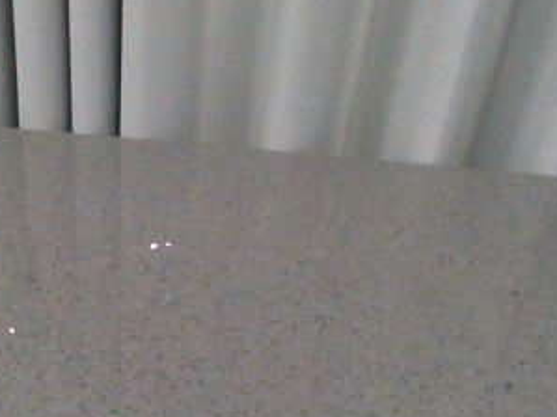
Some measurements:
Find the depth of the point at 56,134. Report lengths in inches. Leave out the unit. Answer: 27.5
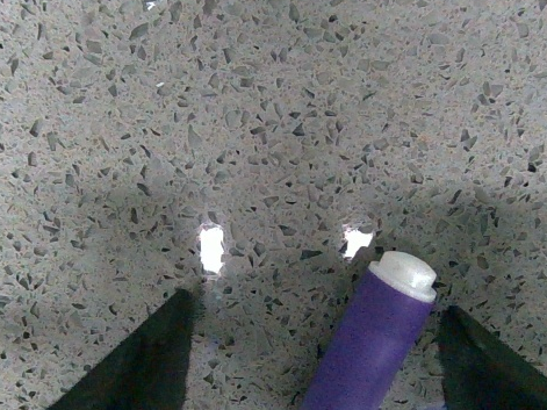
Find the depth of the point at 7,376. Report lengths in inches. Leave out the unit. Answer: 4.1
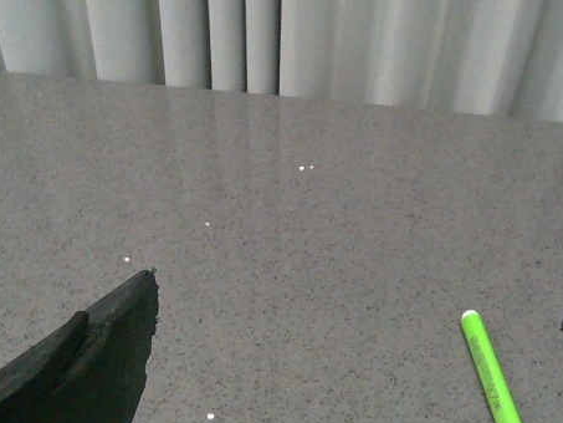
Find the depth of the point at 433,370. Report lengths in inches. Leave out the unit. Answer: 13.4
